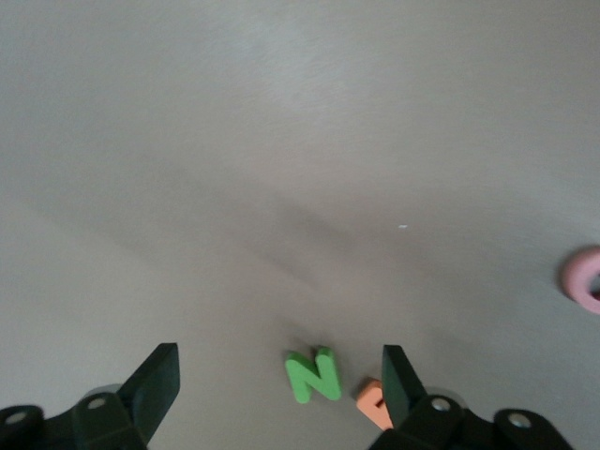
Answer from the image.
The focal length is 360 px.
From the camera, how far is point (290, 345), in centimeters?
About 23.4 cm from the camera.

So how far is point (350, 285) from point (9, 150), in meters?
They're about 0.245 m apart.

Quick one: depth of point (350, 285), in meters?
0.217 m or so.

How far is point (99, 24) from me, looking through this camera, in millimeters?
214 mm or so.

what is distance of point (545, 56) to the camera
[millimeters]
The depth is 173 mm.

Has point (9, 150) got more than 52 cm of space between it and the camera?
Nope

